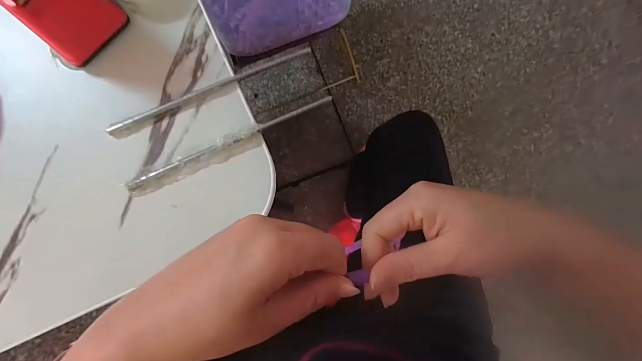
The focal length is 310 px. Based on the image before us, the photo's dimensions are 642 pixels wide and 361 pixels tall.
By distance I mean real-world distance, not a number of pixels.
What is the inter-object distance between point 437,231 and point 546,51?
1.26 meters

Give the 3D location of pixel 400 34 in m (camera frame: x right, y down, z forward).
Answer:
(0.276, -0.506, 1.077)

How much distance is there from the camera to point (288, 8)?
646 millimetres

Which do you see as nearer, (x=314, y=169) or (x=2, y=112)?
(x=2, y=112)

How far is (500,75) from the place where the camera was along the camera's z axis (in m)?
1.08

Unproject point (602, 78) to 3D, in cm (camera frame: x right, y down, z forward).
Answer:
(99.0, -35.7, 109.0)

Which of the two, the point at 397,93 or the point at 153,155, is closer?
the point at 153,155

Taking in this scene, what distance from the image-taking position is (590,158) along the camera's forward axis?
1.07 m

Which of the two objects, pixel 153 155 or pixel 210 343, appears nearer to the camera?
pixel 210 343

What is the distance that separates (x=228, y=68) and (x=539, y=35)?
1263 millimetres

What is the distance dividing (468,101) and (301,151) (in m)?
0.59

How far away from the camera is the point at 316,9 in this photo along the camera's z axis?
0.65 meters

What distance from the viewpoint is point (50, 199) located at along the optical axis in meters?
0.25

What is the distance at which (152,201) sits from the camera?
0.836 ft

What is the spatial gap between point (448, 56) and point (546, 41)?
0.36 m

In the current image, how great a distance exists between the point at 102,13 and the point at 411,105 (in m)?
0.94

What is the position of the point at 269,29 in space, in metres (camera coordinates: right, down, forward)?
(-0.109, -0.316, 0.651)

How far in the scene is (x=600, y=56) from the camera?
1122mm

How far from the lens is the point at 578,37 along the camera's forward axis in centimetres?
111.9

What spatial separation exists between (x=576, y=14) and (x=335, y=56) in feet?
2.97

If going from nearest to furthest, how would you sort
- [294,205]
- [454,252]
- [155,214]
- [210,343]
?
[210,343], [454,252], [155,214], [294,205]

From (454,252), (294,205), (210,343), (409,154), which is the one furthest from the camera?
(294,205)

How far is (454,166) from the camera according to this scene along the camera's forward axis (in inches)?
40.42
